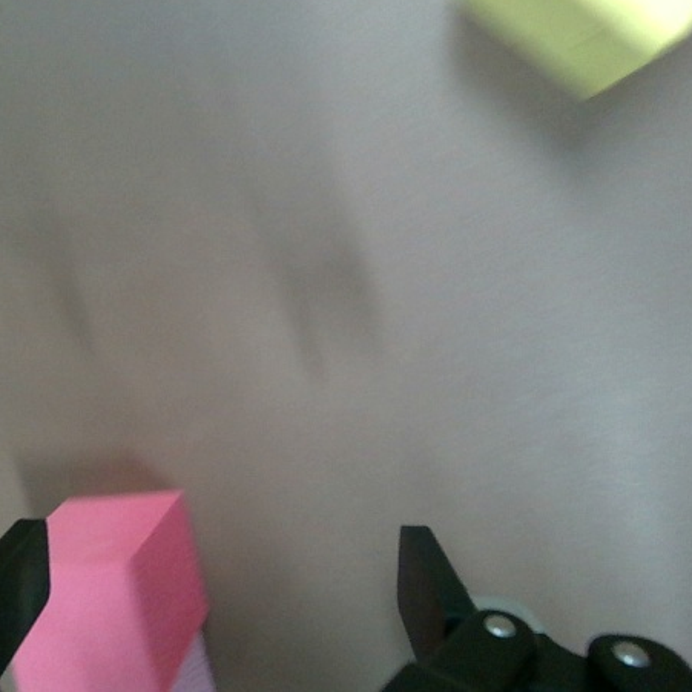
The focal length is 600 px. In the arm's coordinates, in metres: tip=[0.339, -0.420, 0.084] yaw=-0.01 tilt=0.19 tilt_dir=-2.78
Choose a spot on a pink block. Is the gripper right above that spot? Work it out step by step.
Pink block: at (115, 629)
Spot straight below the gripper: (276, 443)
Error right in the picture ≈ -0.048 m
Error up in the picture ≈ -0.048 m
Picture right, in the arm's axes = (cos(yaw), sin(yaw)) = (cos(-0.01), sin(-0.01)) = (1.000, -0.010)
Picture up, in the arm's axes = (-sin(yaw), cos(yaw)) = (0.010, 1.000)
Move = error right × picture right + error up × picture up = -0.048 × (1.000, -0.010) + (-0.048) × (0.010, 1.000) = (-0.048, -0.048) m
New position = tip + move = (0.339, -0.420) + (-0.048, -0.048) = (0.291, -0.468) m
Distance to move = √((-0.048)² + (-0.048)²) = 0.068 m
Lined up (within 0.02 m)? 0.068 ≥ 0.02, so no
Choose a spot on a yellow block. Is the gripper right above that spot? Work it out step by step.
Yellow block: at (589, 17)
Spot straight below the gripper: (276, 443)
Error right in the picture ≈ 0.100 m
Error up in the picture ≈ 0.147 m
Picture right, in the arm's axes = (cos(yaw), sin(yaw)) = (cos(-0.01), sin(-0.01)) = (1.000, -0.010)
Picture up, in the arm's axes = (-sin(yaw), cos(yaw)) = (0.010, 1.000)
Move = error right × picture right + error up × picture up = 0.100 × (1.000, -0.010) + 0.147 × (0.010, 1.000) = (0.101, 0.146) m
New position = tip + move = (0.339, -0.420) + (0.101, 0.146) = (0.440, -0.274) m
Distance to move = √(0.101² + 0.146²) = 0.178 m
Lined up (within 0.02 m)? 0.178 ≥ 0.02, so no
